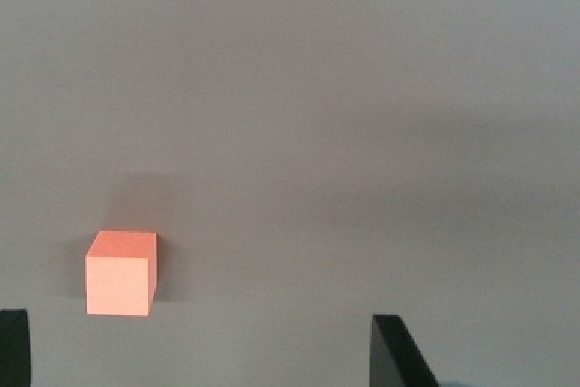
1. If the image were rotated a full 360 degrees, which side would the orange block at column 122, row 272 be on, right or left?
left
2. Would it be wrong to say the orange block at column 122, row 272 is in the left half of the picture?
no
